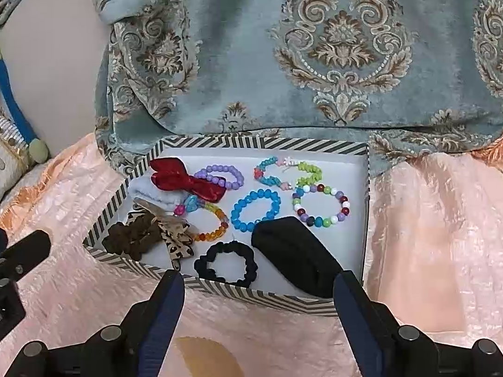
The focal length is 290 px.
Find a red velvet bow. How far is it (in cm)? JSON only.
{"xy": [170, 176], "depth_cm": 36.3}
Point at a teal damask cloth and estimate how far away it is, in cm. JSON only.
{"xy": [374, 8], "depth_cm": 32.1}
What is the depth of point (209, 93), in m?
0.454
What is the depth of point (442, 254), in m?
0.259
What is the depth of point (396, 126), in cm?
38.8
